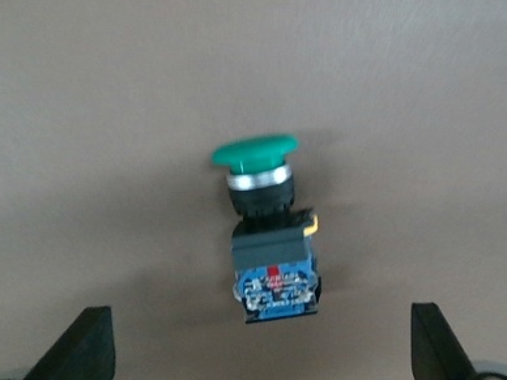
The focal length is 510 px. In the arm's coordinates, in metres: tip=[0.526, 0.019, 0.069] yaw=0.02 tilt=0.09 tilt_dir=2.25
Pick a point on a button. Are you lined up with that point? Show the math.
Button: at (268, 227)
Where the gripper would land: (276, 264)
Error right in the image ≈ -0.003 m
Error up in the image ≈ 0.014 m
Image right, in the arm's axes = (cos(yaw), sin(yaw)) = (cos(0.02), sin(0.02)) = (1.000, 0.020)
Image up, in the arm's axes = (-sin(yaw), cos(yaw)) = (-0.020, 1.000)
Move = error right * image right + error up * image up = -0.003 * (1.000, 0.020) + 0.014 * (-0.020, 1.000) = (-0.003, 0.014) m
Goal = tip + move = (0.526, 0.019) + (-0.003, 0.014) = (0.523, 0.033) m
Length of the move = sqrt((-0.003)^2 + 0.014^2) = 0.014 m
Lined up (within 0.02 m)? 0.014 < 0.02, so yes
